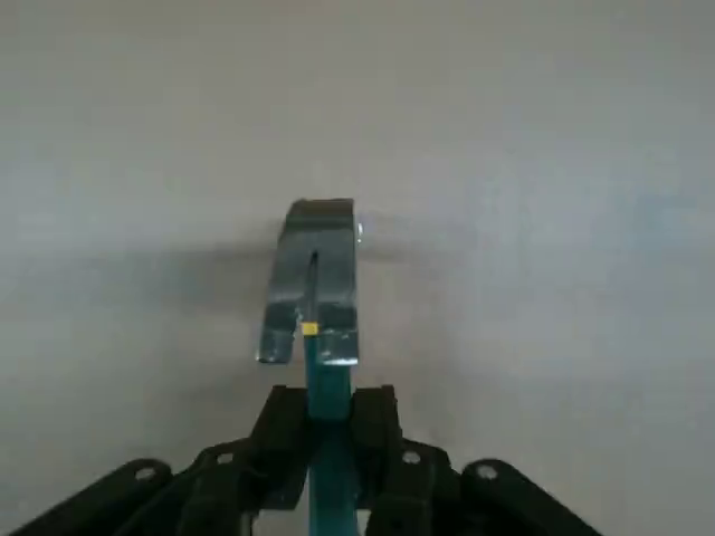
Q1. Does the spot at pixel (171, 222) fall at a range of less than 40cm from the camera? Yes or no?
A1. Yes

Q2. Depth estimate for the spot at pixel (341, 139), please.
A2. 20.9cm

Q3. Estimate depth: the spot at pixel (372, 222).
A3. 21.0cm

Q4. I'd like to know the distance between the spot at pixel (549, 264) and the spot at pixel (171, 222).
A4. 18.5cm

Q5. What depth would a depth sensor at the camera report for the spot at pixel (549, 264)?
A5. 20.8cm

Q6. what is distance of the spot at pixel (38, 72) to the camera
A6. 21.2cm

